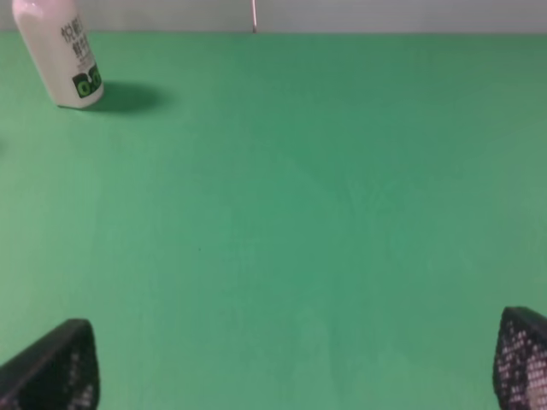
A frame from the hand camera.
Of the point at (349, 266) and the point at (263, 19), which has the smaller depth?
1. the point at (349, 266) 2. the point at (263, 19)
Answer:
1
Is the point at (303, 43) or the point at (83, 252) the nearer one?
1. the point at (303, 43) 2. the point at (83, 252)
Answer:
2
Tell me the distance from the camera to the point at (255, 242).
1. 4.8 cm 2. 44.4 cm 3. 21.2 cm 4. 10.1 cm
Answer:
2
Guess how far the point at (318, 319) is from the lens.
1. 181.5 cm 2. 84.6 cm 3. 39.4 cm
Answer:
3
